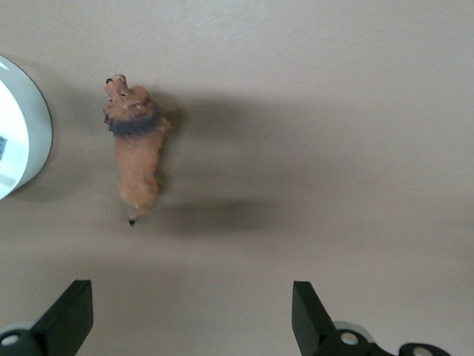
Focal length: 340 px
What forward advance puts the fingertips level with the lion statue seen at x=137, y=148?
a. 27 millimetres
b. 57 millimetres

b. 57 millimetres

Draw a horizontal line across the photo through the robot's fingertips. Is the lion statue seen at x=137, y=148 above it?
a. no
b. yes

b. yes

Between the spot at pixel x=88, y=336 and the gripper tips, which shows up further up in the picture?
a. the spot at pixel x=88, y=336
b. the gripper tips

b. the gripper tips

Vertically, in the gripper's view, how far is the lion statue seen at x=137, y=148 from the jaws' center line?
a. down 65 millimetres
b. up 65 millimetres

b. up 65 millimetres

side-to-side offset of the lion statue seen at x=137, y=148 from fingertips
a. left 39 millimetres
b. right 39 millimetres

a. left 39 millimetres

